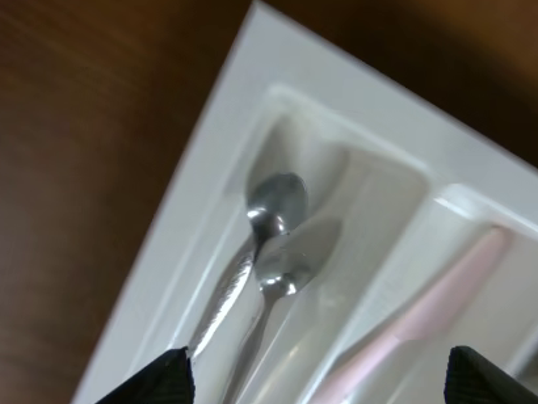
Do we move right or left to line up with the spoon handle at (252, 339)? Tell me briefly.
That's left.
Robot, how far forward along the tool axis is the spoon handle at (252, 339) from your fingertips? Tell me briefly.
Approximately 11.3 cm.
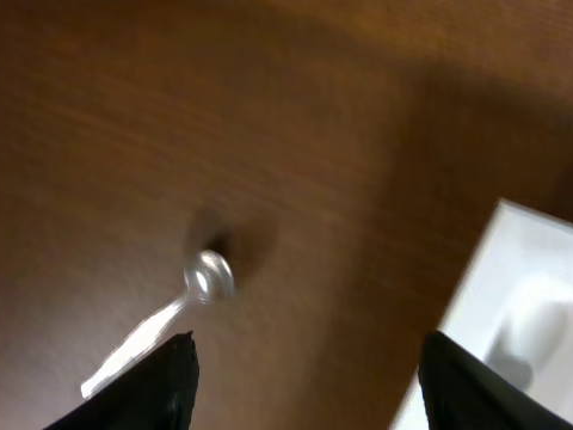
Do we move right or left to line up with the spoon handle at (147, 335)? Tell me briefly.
That's left.
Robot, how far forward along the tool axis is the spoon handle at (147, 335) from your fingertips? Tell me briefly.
Approximately 9.3 cm.
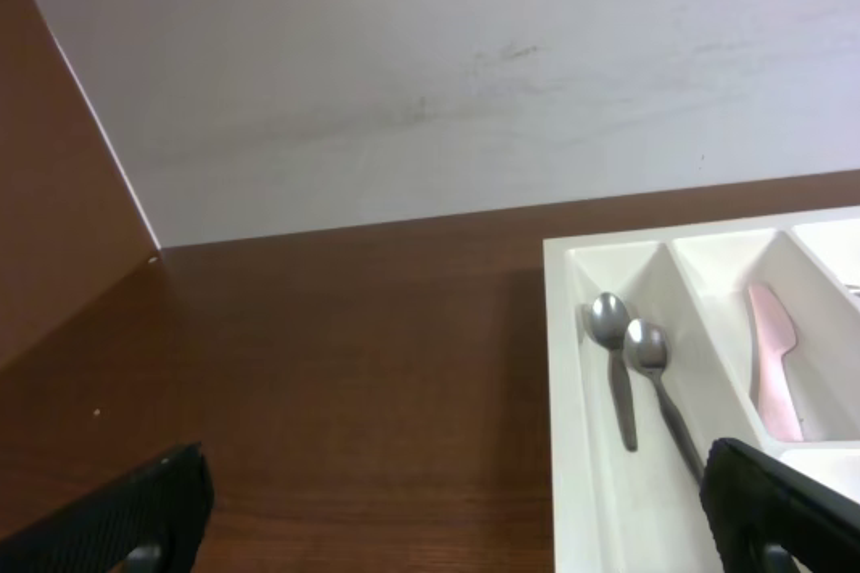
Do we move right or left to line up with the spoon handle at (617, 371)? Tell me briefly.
That's right.
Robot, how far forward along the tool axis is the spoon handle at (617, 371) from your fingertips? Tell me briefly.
Approximately 22.1 cm.
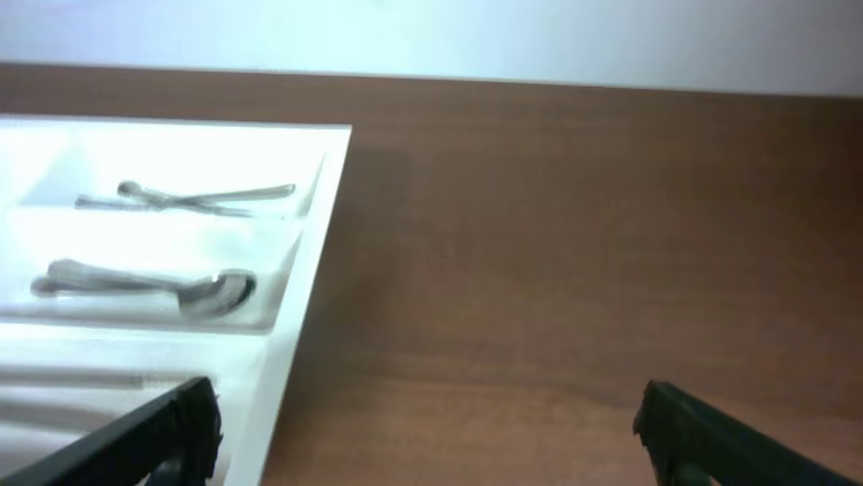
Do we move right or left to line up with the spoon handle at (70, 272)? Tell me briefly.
That's left.
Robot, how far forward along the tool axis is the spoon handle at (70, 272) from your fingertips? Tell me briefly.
Approximately 24.5 cm.
